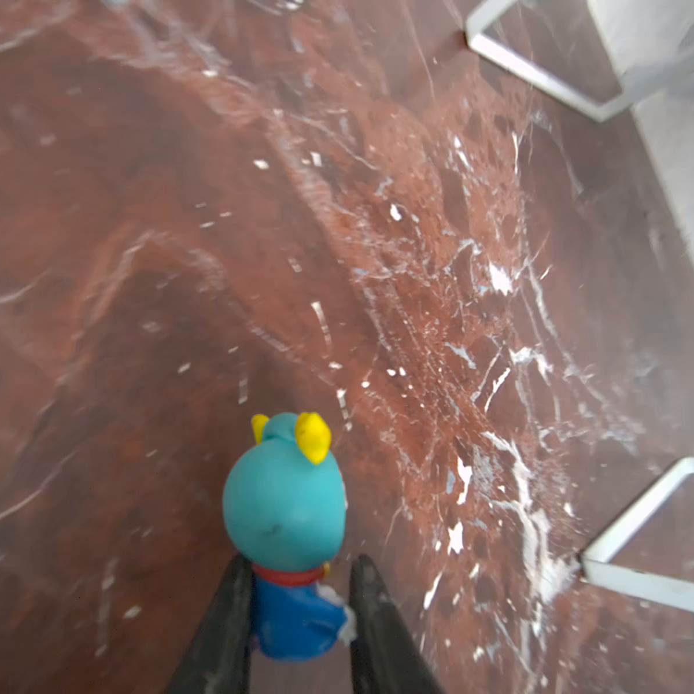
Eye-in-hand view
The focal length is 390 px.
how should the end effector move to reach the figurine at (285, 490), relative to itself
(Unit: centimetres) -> left by 0.1 centimeters, up by 2.7 centimeters, back by 0.2 centimeters
